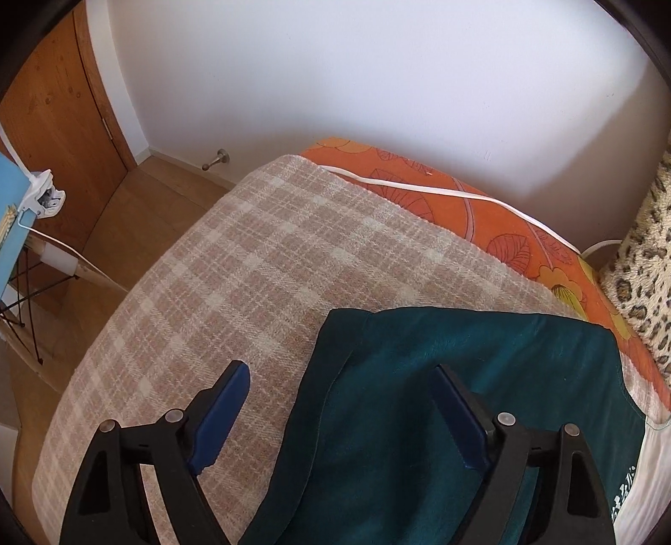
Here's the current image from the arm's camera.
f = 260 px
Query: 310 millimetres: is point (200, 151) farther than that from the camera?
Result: yes
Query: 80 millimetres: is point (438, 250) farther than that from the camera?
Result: yes
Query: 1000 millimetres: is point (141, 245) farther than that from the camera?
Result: no
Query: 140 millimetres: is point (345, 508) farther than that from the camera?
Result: no
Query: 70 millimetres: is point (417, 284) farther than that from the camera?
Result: yes
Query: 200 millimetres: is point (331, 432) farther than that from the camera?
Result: no
